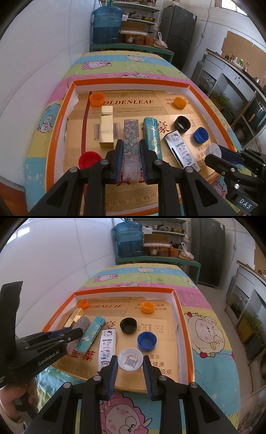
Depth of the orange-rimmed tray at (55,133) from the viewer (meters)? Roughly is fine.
0.10 m
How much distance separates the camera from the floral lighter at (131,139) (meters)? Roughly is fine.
0.12 m
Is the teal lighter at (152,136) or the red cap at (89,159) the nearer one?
the red cap
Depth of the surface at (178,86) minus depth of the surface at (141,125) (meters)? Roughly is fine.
0.08 m
